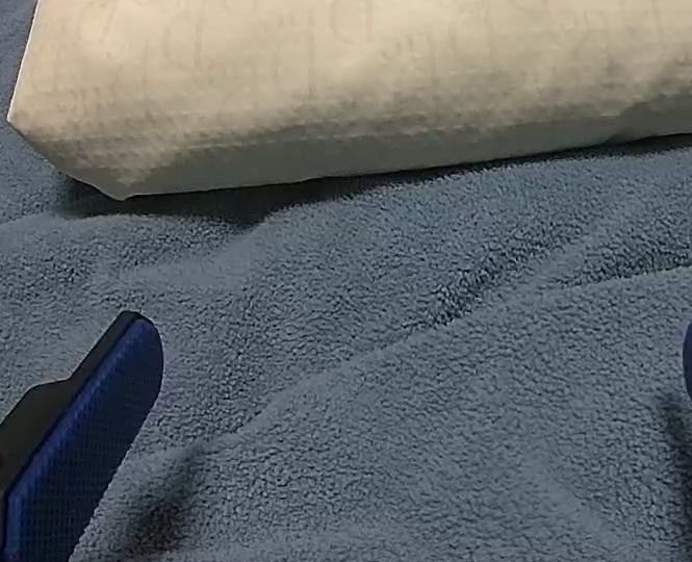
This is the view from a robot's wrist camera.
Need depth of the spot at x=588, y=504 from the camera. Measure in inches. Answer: 5.6 in
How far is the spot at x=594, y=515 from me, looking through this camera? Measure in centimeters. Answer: 14.1 cm
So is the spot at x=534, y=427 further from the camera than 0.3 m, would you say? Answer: no
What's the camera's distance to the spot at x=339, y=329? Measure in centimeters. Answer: 18.3 cm
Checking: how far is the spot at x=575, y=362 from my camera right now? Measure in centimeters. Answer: 16.2 cm
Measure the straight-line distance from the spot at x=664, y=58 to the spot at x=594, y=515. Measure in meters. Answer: 0.161 m
